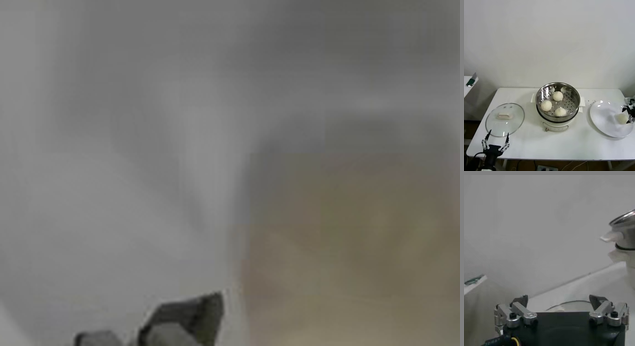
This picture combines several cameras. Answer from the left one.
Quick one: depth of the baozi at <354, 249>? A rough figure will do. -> 264 mm
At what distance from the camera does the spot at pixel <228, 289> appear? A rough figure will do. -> 267 mm
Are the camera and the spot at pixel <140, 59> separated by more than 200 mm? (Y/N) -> Y
